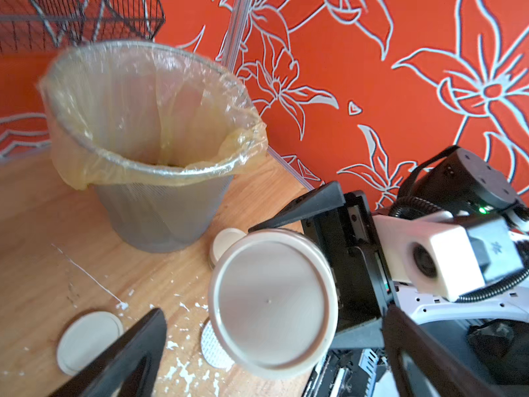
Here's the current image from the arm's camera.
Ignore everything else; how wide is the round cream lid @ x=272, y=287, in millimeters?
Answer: 73 millimeters.
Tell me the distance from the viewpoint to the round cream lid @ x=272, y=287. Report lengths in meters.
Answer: 0.129 meters.
